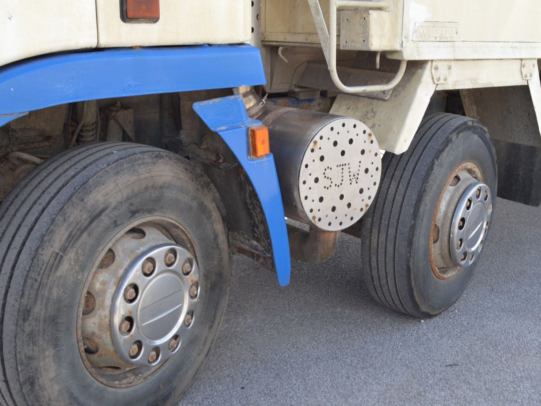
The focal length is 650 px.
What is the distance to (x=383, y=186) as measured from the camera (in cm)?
312

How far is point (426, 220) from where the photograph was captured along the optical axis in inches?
123

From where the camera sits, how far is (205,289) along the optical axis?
252cm

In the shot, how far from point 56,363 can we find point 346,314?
1766 millimetres

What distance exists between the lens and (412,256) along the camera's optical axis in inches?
122

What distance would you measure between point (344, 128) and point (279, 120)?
269mm

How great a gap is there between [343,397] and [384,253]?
743 millimetres

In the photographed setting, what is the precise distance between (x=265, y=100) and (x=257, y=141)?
0.72 m

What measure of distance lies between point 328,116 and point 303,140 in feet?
0.59

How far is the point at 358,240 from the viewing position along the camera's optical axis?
4.54 metres

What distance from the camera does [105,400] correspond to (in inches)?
88.5

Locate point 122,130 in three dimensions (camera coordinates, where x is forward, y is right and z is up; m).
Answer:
(2.72, -0.61, 0.30)

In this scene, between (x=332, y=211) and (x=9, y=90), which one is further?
(x=332, y=211)

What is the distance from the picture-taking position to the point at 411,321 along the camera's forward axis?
11.2 ft

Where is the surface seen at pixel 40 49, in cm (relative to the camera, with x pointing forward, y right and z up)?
(182, -63, 42)

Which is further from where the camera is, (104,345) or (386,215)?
(386,215)

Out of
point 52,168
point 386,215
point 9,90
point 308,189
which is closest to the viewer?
point 9,90

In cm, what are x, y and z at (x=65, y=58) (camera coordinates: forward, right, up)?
(187, -58, 41)

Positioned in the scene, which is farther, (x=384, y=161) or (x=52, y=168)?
(x=384, y=161)

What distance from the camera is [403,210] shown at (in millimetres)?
3066

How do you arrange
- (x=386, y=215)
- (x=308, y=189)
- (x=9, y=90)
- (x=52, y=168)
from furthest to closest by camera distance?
(x=386, y=215), (x=308, y=189), (x=52, y=168), (x=9, y=90)

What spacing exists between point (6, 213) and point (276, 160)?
1.03m

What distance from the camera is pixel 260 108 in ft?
8.87
